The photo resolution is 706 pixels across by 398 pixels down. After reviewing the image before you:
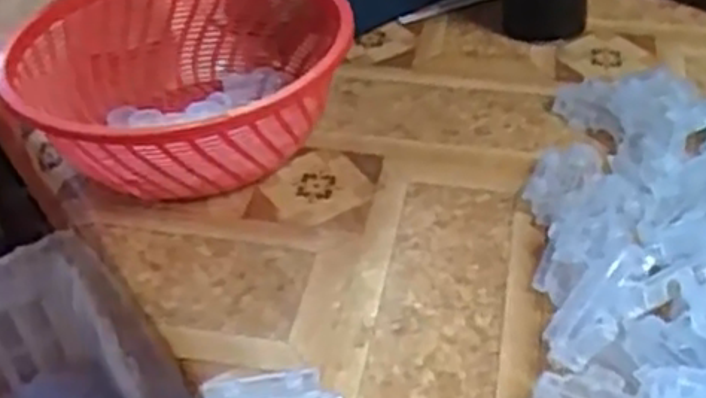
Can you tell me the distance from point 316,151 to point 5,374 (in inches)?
24.14

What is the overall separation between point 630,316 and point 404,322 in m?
0.117

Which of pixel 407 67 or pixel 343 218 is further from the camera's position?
pixel 407 67

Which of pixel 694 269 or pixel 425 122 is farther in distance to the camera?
pixel 425 122

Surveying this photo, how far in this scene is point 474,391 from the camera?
17.82 inches

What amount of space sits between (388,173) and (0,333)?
2.001ft

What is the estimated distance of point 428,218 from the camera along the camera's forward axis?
0.547 meters

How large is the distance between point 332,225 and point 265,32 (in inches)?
7.58

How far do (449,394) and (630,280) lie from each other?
0.103m

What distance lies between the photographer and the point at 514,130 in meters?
0.602

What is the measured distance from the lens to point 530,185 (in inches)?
21.42

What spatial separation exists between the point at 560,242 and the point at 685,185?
0.080 metres

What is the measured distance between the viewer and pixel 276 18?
2.195 feet

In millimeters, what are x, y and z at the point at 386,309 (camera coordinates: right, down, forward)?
(18, 57, 496)

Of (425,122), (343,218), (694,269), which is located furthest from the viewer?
(425,122)

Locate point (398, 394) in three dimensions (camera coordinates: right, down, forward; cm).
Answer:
(2.3, 9.2, 45.4)

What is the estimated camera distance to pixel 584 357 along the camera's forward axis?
1.423 ft

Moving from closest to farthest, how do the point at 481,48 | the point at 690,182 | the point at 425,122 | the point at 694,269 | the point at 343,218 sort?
the point at 694,269, the point at 690,182, the point at 343,218, the point at 425,122, the point at 481,48

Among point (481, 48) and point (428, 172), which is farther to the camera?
point (481, 48)

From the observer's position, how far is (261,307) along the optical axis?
51.2cm

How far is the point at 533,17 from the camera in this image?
2.210 feet

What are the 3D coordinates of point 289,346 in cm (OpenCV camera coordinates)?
(-3.0, 7.3, 48.1)

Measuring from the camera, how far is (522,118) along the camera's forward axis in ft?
2.005
